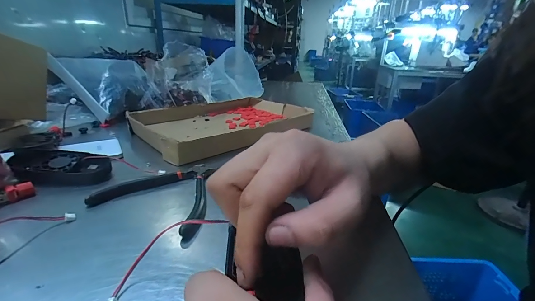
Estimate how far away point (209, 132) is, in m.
0.529
